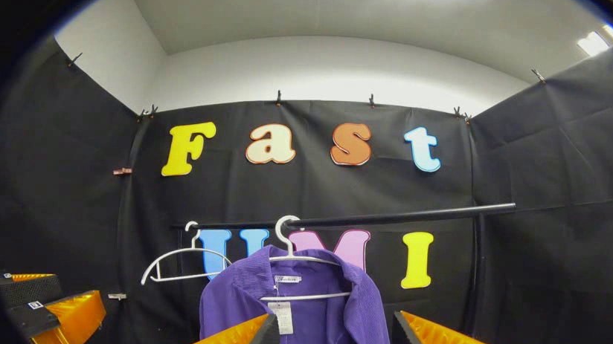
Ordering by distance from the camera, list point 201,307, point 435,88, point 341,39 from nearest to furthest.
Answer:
point 201,307
point 435,88
point 341,39

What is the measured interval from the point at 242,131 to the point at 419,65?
165.6 cm

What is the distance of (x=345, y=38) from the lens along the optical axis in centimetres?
189.4

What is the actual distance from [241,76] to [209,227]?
1.47 metres

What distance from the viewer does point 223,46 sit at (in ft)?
5.92

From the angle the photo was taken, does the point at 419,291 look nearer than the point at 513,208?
No

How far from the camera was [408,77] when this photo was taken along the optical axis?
1.69 meters

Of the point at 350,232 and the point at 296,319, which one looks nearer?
the point at 296,319

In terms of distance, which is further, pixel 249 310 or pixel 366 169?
pixel 366 169

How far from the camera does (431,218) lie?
34.4cm

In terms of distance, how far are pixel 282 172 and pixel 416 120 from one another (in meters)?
0.82

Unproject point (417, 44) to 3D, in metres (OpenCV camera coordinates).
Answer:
(1.049, -1.536, 1.919)

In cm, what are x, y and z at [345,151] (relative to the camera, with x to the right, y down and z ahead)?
(18.5, -11.6, 113.2)

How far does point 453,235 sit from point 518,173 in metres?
0.52

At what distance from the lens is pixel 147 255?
0.93 m

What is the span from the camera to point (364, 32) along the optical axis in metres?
1.88

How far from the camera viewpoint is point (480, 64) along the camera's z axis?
6.177ft

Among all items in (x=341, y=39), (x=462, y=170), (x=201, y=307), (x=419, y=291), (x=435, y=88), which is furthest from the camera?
(x=341, y=39)

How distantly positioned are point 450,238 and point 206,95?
6.247 ft

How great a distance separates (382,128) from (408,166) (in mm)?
260

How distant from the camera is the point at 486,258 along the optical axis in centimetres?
89.8

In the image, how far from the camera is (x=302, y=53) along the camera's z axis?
178.0 cm

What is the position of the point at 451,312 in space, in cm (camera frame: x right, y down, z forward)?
(76.5, 82.5, 87.5)
